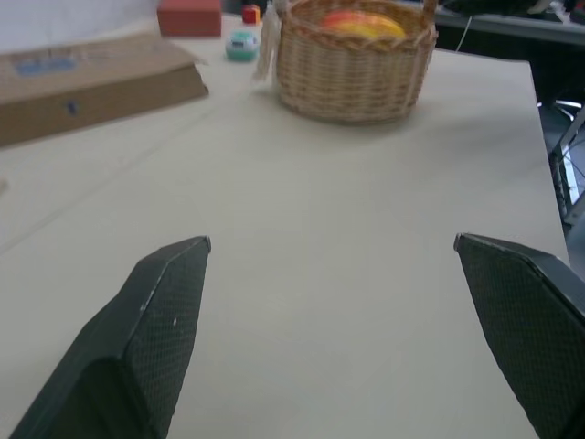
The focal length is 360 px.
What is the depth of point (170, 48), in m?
0.487
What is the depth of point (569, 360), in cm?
6.2
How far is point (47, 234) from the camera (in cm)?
27.3
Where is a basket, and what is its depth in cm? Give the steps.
Pixel: (338, 77)
Endpoints: (277, 61), (428, 61)
Span in the image = 428 - 277 = 151 px
Physical span ≈ 17.3 cm
Depth = focal length * physical span / span in the image = 360 * 17.3 / 151 = 41.2 cm
